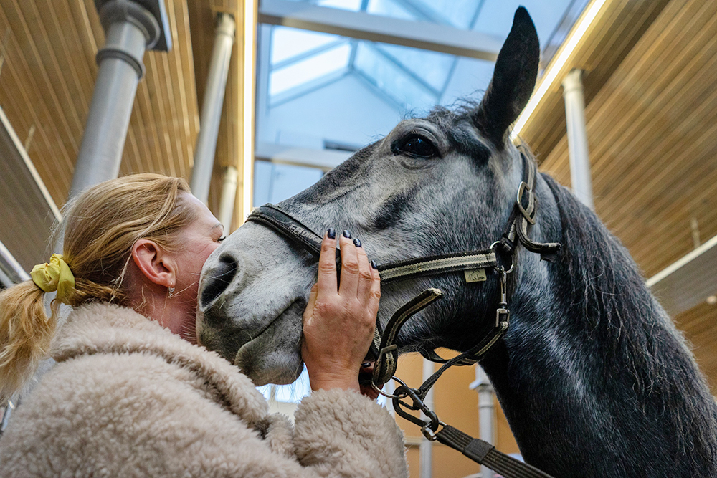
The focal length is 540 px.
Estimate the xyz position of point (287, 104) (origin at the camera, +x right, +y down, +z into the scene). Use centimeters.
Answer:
(-97, -184, 733)

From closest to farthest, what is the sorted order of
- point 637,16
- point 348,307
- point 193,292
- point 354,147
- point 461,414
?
point 348,307 < point 193,292 < point 637,16 < point 461,414 < point 354,147

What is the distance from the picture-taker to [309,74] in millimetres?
7309

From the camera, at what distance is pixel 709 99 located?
4.41 m

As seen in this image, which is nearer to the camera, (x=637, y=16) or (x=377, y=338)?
(x=377, y=338)

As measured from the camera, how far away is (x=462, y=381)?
17.4 feet

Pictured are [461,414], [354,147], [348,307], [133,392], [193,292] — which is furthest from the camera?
[354,147]

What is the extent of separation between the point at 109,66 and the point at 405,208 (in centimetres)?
235

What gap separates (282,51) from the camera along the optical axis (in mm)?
6285

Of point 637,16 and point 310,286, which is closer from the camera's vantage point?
point 310,286

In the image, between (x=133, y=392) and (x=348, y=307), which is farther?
(x=348, y=307)

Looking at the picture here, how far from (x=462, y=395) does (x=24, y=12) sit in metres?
4.72

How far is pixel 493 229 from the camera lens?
4.10 feet

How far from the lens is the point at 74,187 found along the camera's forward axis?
2.46m

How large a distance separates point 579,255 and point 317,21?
410cm

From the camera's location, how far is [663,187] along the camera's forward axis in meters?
5.39

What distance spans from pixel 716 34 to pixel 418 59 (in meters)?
2.91

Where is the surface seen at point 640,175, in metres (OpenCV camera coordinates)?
(2.87, -0.64, 5.47)

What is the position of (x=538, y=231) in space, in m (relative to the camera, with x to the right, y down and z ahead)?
(0.43, -0.02, 1.29)

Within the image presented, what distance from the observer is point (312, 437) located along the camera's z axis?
2.88 ft

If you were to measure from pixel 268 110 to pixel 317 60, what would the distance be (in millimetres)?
926

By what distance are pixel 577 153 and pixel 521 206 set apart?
3.59m

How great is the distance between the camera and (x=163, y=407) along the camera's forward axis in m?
0.82
